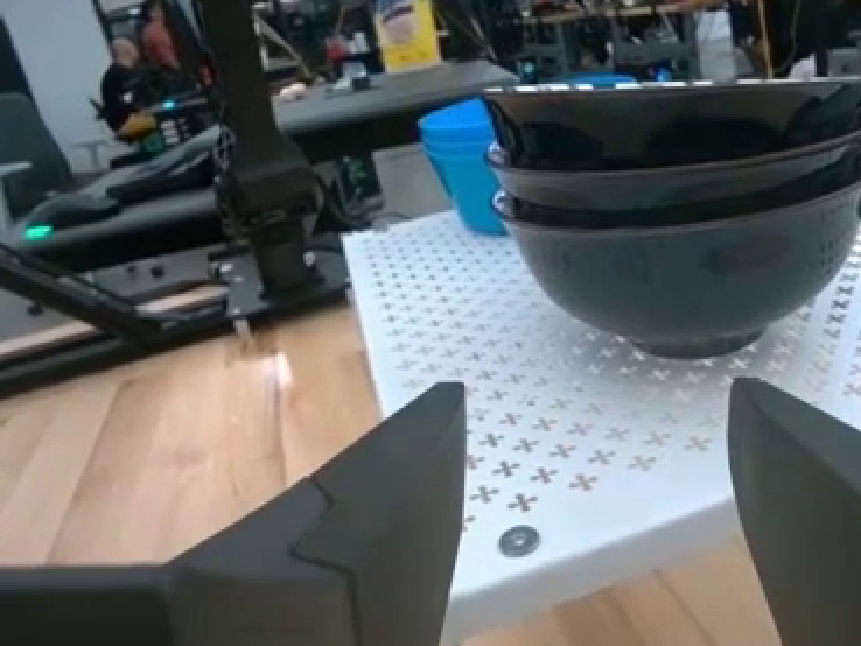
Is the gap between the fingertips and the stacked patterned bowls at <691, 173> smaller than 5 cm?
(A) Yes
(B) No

B

